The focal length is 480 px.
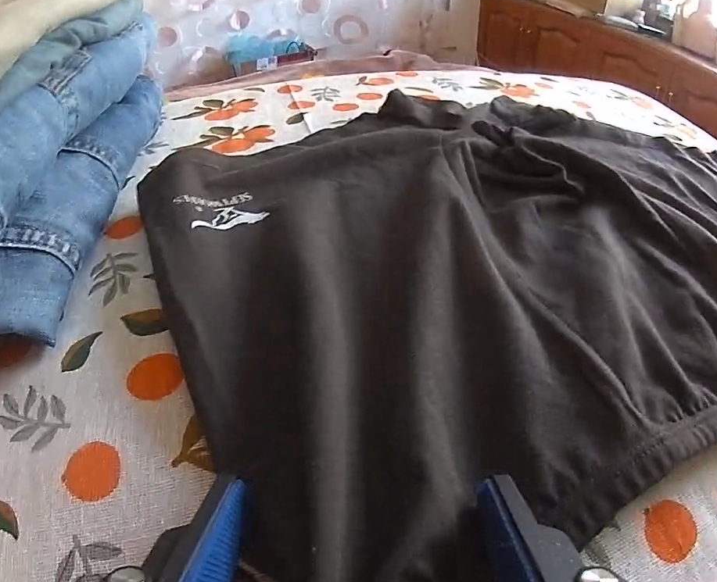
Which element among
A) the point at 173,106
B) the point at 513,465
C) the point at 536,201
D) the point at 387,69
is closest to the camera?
the point at 513,465

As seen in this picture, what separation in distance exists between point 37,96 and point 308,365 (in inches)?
6.26

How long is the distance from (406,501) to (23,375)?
14.8cm

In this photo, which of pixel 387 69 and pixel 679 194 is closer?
pixel 679 194

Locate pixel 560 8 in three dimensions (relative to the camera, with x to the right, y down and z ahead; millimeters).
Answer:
(768, -1150, 1557)

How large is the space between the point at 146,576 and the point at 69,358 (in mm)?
116

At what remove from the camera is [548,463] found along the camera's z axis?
0.12 meters

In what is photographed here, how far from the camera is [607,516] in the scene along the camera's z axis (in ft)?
0.35

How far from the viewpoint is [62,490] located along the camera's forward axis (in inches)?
4.60

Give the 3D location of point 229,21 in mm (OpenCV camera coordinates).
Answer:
(-511, -1114, 1705)

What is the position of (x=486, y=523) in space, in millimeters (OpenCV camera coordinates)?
(29, 52, 98)

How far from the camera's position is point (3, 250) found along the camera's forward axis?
0.15 m

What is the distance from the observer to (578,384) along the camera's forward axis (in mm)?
132

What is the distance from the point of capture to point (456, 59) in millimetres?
2077

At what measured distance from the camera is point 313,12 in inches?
70.22

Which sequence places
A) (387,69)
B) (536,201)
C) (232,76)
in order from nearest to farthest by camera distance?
(536,201), (387,69), (232,76)

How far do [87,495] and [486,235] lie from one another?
0.17 meters

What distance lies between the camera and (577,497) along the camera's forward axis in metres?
0.11

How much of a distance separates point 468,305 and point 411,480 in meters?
0.06

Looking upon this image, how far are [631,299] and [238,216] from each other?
15.9 centimetres

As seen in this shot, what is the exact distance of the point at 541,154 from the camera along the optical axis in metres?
0.24

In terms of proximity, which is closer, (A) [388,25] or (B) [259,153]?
(B) [259,153]

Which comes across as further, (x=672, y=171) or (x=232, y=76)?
(x=232, y=76)
